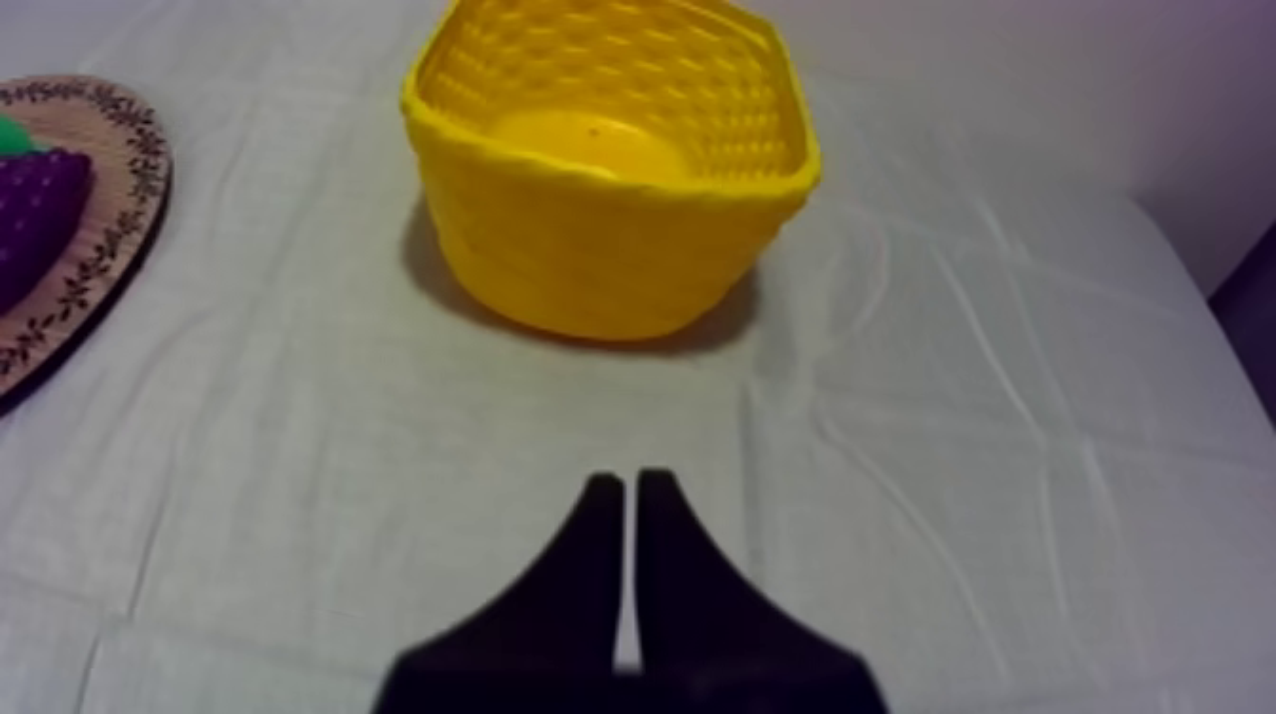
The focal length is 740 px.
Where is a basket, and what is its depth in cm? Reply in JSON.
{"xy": [614, 135], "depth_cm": 45.3}
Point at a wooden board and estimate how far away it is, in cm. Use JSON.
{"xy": [82, 114], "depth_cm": 33.5}
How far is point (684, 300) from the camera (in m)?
0.328
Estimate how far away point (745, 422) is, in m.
0.337
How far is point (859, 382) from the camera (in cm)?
37.5
